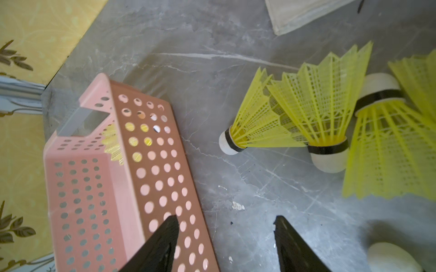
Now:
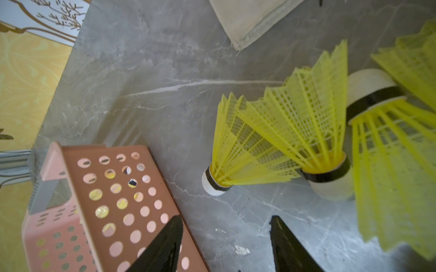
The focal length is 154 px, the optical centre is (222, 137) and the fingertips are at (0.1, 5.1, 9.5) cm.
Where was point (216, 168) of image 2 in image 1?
[237, 128]
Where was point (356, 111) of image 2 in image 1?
[364, 104]
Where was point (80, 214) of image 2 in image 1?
[119, 137]
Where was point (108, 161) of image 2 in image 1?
[140, 104]
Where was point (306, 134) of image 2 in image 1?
[322, 110]
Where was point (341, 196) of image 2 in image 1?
[335, 169]
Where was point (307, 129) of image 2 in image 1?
[324, 105]
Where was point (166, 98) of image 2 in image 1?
[198, 64]
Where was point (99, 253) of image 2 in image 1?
[131, 172]
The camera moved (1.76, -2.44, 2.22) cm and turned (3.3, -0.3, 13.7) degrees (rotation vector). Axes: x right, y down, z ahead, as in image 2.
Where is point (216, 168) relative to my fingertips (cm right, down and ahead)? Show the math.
Same point in image 1: (237, 128)
Lens distortion: small, but non-square pixels can throw off triangulation
Depth by eye ~ 11.5 cm
Right of the camera = (x - centre x) * depth / focal length = (216 - 222) * 11.5 / 154 = -0.4 cm
Down from the camera = (y - centre y) * depth / focal length = (168 - 137) * 11.5 / 154 = 2.3 cm
From the fingertips = (right, down, depth) - fingertips = (-0.4, 2.3, 11.5) - (0.1, 5.1, 9.5) = (-0.5, -2.8, 2.0) cm
If I closed now, would that point be between the fingertips? no
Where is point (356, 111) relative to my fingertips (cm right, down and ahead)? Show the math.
Same point in image 1: (364, 104)
Lens distortion: small
With the camera's turn undone = (364, 104) rotated by (-3.3, 0.3, -13.7) degrees = (352, 81)
Shift in y = 81 - 111 = -30 px
Pixels from centre = 81 - 137 = -56 px
Depth = (focal length * move down - pixels from centre * move ahead) / shift = (154 * (-2.44) - (-56) * 2.22) / (-30) = (-375.76 - (-124.32)) / (-30) = -251.44 / (-30) = 8.4 cm
Right of the camera = (x - centre x) * depth / focal length = (356 - 222) * 8.4 / 154 = 7.3 cm
Down from the camera = (y - centre y) * depth / focal length = (111 - 137) * 8.4 / 154 = -1.4 cm
From the fingertips = (right, down, depth) - fingertips = (7.3, -1.4, 8.4) - (0.1, 5.1, 9.5) = (7.2, -6.5, -1.1) cm
If I closed now, would that point be between the fingertips? no
